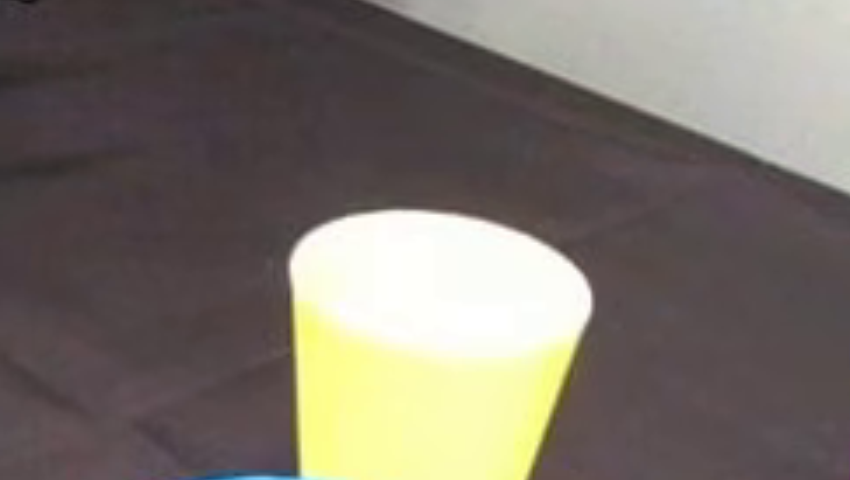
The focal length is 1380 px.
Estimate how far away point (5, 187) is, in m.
0.51
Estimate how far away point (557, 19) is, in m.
0.97
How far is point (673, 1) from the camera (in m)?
0.89
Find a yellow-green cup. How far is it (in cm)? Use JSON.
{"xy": [438, 278], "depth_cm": 32.0}
